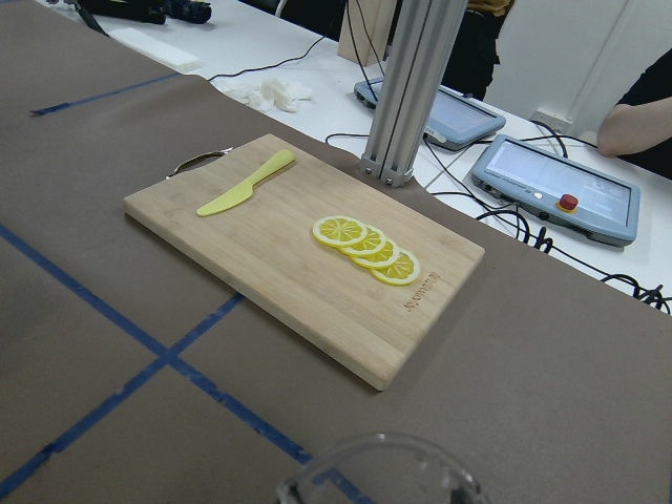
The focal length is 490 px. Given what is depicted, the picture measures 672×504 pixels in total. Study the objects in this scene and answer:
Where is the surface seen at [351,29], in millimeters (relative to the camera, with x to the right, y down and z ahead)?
(35, -560, 1233)

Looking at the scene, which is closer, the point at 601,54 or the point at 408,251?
the point at 408,251

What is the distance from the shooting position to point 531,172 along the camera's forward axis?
0.932 metres

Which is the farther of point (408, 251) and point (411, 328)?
point (408, 251)

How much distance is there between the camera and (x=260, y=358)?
413 mm

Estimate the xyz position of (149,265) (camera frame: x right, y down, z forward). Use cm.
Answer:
(-18.1, 1.4, 46.8)

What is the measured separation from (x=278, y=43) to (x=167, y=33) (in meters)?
0.278

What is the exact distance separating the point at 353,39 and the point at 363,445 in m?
1.117

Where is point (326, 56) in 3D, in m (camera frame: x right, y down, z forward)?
(-0.029, -0.509, 1.273)

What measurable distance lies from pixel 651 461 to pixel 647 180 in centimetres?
84.8

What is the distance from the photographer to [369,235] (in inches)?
20.60

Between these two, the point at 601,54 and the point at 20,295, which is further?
the point at 601,54

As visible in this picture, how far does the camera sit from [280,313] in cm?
44.0

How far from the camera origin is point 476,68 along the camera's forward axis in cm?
133.3

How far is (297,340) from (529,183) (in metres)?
0.639

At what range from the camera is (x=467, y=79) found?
133.3 centimetres

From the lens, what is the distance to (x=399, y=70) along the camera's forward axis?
56.6 cm

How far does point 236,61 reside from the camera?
44.86 inches

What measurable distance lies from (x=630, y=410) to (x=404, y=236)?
27.4 centimetres

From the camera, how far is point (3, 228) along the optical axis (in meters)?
0.468

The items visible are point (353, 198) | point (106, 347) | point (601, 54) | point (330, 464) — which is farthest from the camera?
point (601, 54)

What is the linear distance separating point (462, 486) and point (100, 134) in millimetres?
572

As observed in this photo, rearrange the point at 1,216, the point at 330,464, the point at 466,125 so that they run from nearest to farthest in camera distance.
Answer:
1. the point at 330,464
2. the point at 1,216
3. the point at 466,125
